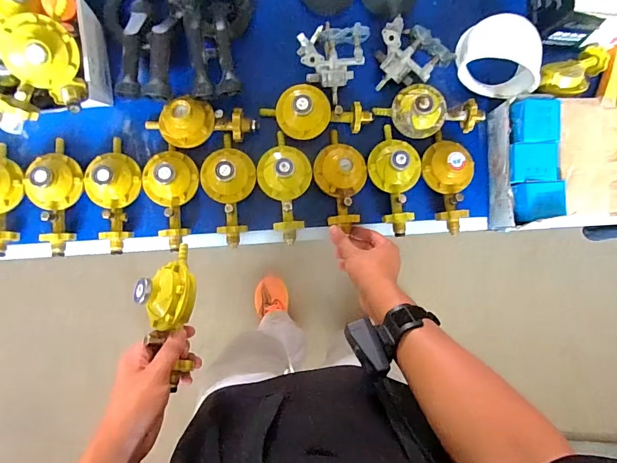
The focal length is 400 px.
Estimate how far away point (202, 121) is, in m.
0.596
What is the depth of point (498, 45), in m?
0.606
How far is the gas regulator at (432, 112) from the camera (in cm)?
63.2
